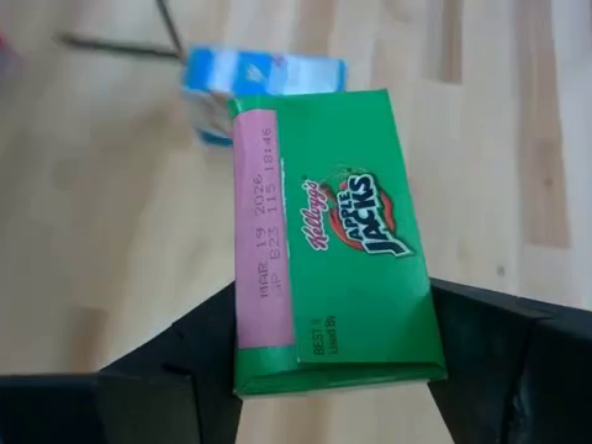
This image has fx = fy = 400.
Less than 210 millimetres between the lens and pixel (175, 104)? nope
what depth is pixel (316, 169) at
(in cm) 9.6 centimetres
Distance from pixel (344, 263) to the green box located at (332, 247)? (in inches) 0.2 inches
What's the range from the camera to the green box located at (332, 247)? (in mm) 88 millimetres
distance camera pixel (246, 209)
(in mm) 90 millimetres
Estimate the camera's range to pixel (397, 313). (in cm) 8.3 centimetres
